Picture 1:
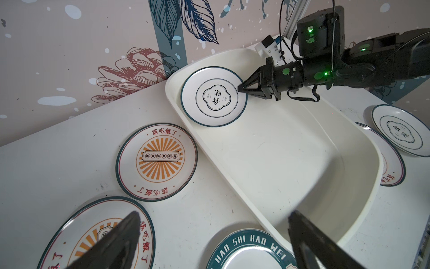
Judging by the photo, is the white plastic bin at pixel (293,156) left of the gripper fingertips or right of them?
right

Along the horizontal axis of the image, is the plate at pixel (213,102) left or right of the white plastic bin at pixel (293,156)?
left

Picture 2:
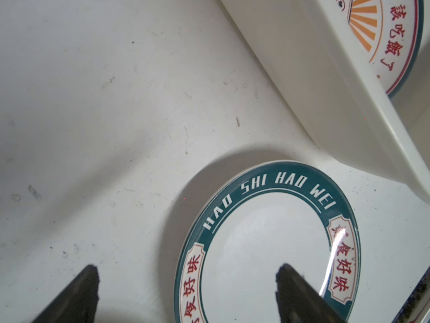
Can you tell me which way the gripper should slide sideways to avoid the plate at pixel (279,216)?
left

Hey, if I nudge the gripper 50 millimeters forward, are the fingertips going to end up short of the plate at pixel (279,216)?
yep

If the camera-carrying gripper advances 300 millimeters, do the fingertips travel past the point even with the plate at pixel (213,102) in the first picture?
nope

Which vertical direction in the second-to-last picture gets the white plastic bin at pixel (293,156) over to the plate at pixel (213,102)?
up

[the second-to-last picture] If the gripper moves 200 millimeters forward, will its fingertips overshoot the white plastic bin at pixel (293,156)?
nope

